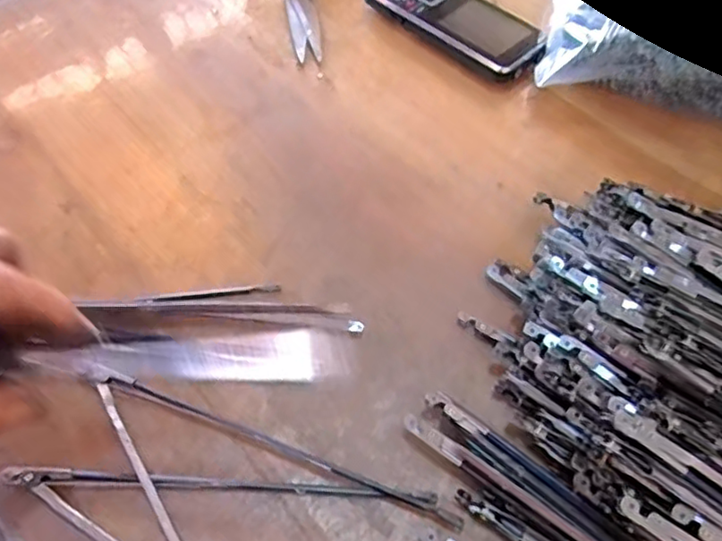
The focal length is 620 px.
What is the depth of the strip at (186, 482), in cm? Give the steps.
Edges: (0, 473), (436, 498)
True size ≈ 17.3 cm
Apparent size = √((436 - 0)² + (498 - 473)²) = 437 px
Depth = focal length · true size / apparent size = 620 · 17.3 / 437 = 24.5 cm
